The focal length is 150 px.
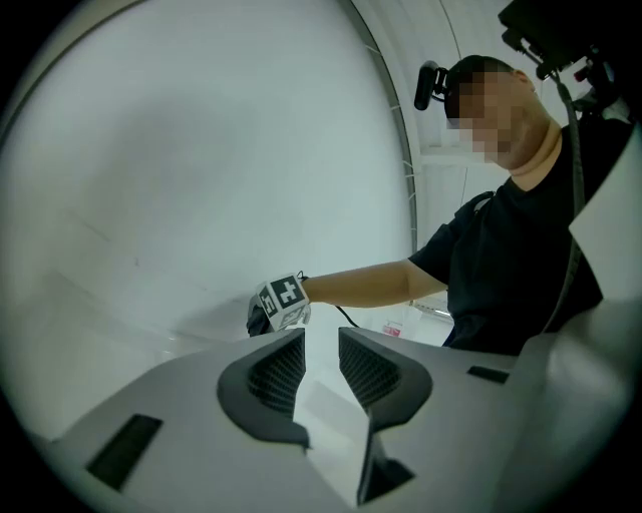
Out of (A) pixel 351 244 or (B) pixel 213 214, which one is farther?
(A) pixel 351 244

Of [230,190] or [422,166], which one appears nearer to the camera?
[230,190]

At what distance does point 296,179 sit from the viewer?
0.444 metres

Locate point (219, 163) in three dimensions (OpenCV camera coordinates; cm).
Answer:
(-22.2, -20.5, 26.4)

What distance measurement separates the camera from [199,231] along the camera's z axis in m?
0.265

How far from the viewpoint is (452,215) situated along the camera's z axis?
181.4 centimetres

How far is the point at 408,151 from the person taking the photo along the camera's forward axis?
129.2 centimetres

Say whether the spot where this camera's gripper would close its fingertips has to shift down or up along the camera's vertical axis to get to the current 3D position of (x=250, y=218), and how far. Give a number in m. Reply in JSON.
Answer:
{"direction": "up", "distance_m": 0.149}

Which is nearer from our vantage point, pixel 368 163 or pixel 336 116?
pixel 336 116

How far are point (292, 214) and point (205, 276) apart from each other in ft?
0.977

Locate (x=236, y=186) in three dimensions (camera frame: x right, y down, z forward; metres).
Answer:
(-0.197, -0.164, 0.309)

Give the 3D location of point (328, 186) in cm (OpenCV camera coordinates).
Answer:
(3.3, -28.4, 57.8)

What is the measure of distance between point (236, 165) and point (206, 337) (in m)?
0.421

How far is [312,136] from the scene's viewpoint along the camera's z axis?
1.514 ft

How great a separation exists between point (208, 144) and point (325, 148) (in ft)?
1.427

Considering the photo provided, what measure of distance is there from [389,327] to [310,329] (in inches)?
29.64

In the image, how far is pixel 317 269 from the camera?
0.604m

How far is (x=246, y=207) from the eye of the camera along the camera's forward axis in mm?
340

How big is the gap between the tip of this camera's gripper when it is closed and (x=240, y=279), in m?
0.326

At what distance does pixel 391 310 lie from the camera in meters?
1.138

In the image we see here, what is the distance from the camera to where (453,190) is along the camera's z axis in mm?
1498

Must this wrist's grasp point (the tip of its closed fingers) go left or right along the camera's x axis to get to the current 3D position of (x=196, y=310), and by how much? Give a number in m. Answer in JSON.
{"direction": "left", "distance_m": 0.290}

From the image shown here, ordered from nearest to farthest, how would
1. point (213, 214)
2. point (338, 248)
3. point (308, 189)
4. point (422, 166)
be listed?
point (213, 214) < point (308, 189) < point (338, 248) < point (422, 166)

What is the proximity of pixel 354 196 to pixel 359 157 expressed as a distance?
25.6 centimetres

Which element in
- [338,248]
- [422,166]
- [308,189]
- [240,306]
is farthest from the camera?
[422,166]

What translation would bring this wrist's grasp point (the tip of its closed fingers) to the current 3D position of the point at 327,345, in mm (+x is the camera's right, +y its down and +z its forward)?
(31, 435, 651)

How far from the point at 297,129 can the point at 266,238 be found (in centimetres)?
37.4
